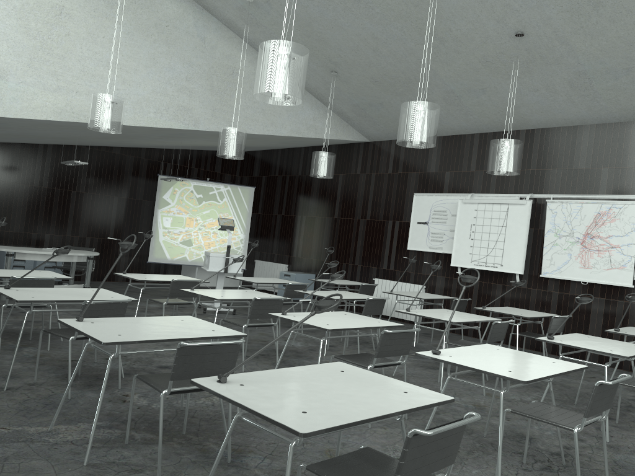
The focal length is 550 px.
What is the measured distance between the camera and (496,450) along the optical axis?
146 inches

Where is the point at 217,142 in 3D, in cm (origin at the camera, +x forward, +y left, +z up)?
(1027, 187, 179)

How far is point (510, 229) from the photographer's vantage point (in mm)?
8073

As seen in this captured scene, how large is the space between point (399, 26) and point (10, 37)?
4566mm

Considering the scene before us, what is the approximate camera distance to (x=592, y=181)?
7.53m

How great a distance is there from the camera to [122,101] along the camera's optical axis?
6.01 metres

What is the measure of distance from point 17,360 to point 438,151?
7052 millimetres

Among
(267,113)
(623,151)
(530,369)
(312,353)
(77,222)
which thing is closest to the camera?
(530,369)

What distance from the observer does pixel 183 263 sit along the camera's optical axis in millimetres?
11331

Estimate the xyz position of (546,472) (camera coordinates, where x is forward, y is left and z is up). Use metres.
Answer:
(3.39, -1.41, -1.45)

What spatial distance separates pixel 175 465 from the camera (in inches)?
117

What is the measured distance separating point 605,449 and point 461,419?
5.50ft

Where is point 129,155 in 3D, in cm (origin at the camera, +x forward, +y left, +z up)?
(1140, 389, 170)

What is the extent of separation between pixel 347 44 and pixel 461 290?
164 inches

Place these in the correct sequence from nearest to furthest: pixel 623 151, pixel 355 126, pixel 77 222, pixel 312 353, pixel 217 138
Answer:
pixel 312 353 < pixel 623 151 < pixel 217 138 < pixel 355 126 < pixel 77 222

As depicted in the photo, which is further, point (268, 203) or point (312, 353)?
point (268, 203)

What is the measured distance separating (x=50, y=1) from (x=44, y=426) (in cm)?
527

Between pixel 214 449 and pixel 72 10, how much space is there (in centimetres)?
577

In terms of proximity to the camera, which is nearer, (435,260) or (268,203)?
(435,260)

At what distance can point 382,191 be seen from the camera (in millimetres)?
10159

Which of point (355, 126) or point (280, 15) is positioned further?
point (355, 126)

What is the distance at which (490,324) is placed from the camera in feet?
27.6

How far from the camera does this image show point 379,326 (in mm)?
4292
